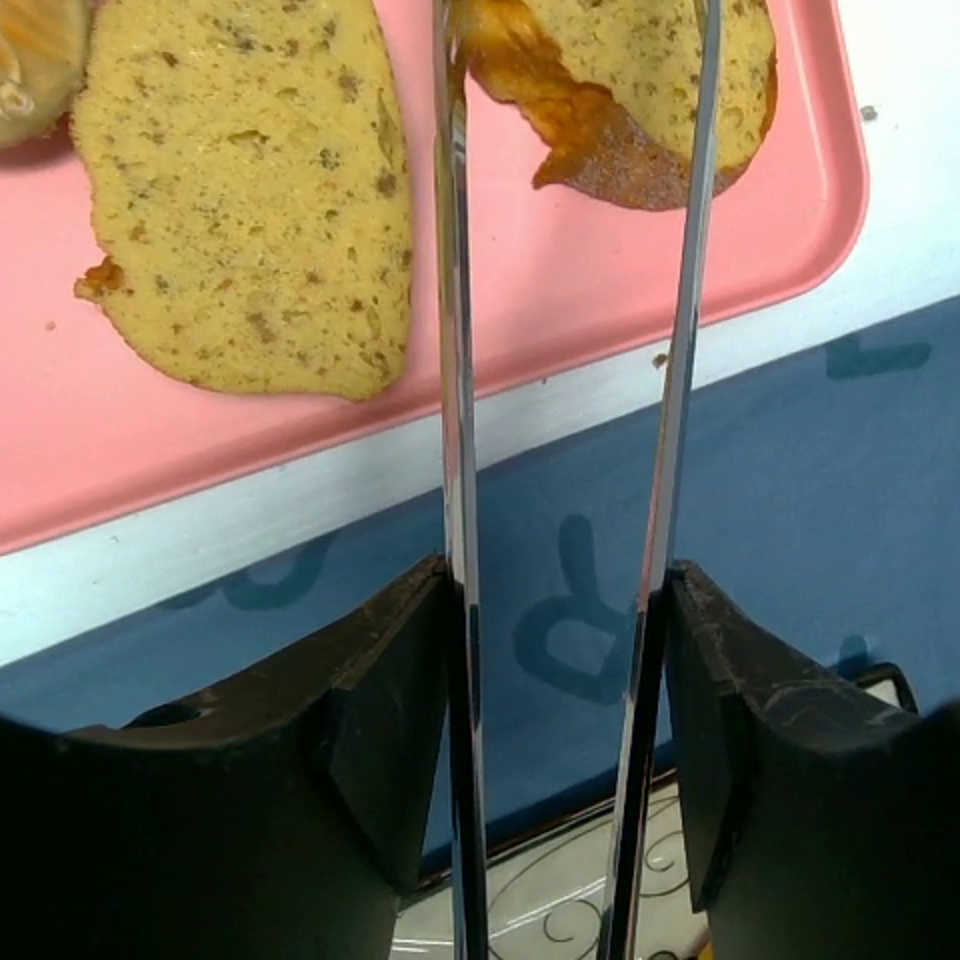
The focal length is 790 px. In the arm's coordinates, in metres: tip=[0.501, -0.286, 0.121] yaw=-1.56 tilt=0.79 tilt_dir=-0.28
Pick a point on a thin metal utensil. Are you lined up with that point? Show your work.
Thin metal utensil: at (449, 55)
Spot straight below the gripper: (484, 501)
Gap right in the image ≈ -0.009 m
Gap up in the image ≈ 0.126 m
Image right, in the arm's axes = (cos(yaw), sin(yaw)) = (cos(-1.56), sin(-1.56)) = (0.011, -1.000)
Image up, in the arm's axes = (-sin(yaw), cos(yaw)) = (1.000, 0.011)
Move = gap right × image right + gap up × image up = -0.009 × (0.011, -1.000) + 0.126 × (1.000, 0.011) = (0.126, 0.010) m
Goal = tip + move = (0.501, -0.286) + (0.126, 0.010) = (0.627, -0.276) m
Length of the move = √(0.126² + 0.010²) = 0.126 m
Lined up (within 0.02 m)? 0.126 ≥ 0.02, so no
